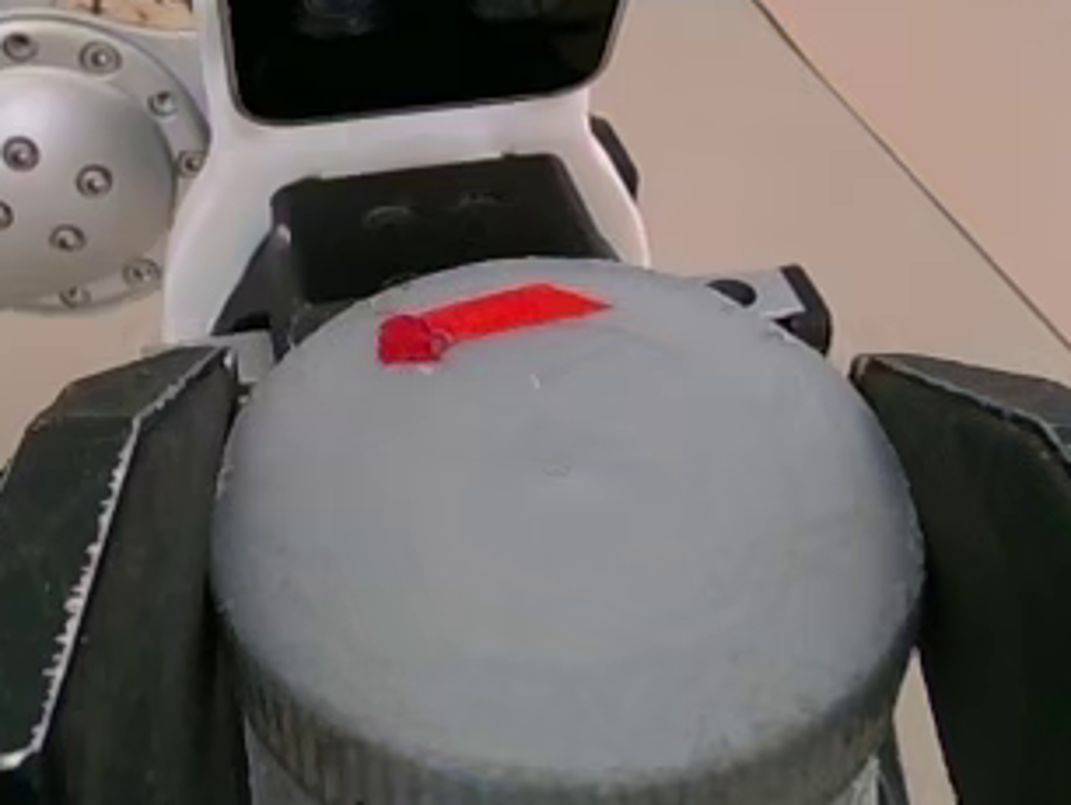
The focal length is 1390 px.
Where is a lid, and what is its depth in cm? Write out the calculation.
Location: (561, 519)
Endpoints: (215, 572), (918, 572)
Size in pixels = 918 − 215 = 703 px
Physical size ≈ 4.3 cm
Depth = focal length × physical size ÷ size in pixels = 1390 × 4.3 ÷ 703 = 8.5 cm
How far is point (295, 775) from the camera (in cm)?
8.3
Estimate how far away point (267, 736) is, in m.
0.084
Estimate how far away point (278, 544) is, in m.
0.087
